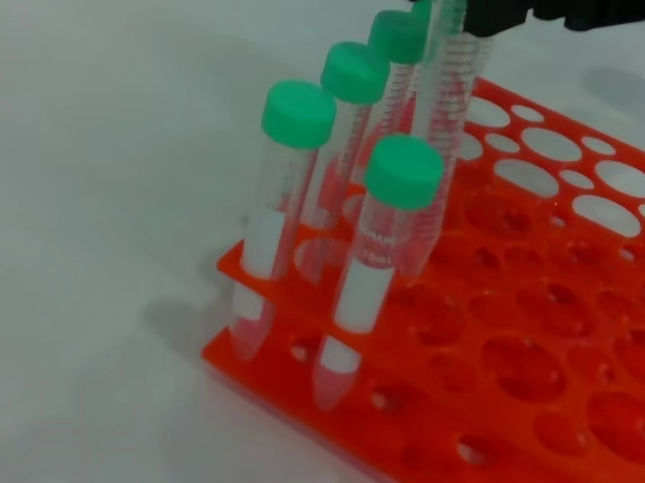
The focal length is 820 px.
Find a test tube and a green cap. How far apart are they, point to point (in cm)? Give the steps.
Test tube: at (299, 115), depth: about 22.6 cm
Green cap: at (403, 172), depth: about 21.7 cm
Offset in the image plane: about 3.2 cm
Depth offset = 22.6 - 21.7 = 0.9 cm
Straight-line distance = sqrt(offset in the image plane^2 + depth offset^2) = sqrt(3.2^2 + 0.9^2) = 3.3 cm
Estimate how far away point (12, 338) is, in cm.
30.0
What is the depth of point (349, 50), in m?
0.256
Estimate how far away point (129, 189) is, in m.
0.375
